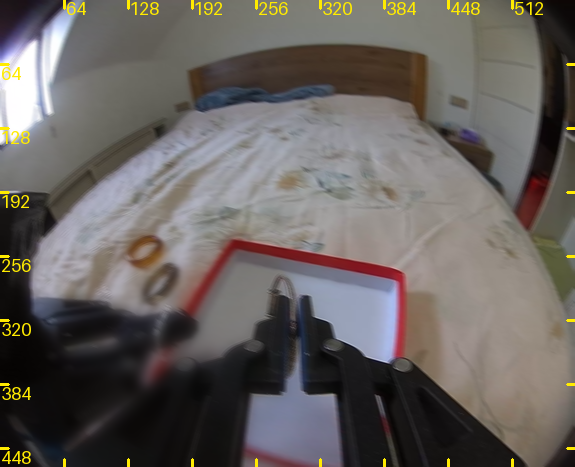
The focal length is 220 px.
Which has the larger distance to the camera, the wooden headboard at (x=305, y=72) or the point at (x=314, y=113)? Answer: It would be the wooden headboard at (x=305, y=72).
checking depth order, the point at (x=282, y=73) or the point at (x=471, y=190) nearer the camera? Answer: the point at (x=471, y=190)
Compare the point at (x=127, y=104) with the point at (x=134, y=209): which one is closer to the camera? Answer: The point at (x=134, y=209) is the nearer one.
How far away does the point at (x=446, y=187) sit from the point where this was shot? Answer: I'd say 15.8 inches.
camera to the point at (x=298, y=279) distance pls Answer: The point at (x=298, y=279) sits about 10.3 inches away.
